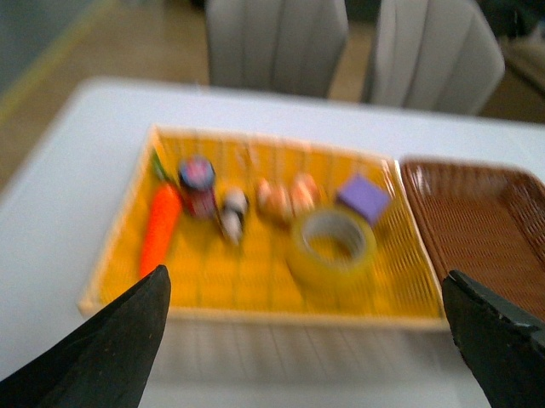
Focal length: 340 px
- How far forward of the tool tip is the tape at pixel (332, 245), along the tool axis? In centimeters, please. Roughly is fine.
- Close to 31 centimeters.
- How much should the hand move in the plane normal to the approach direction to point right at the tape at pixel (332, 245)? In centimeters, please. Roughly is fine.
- Go 8 centimeters right and 21 centimeters down.
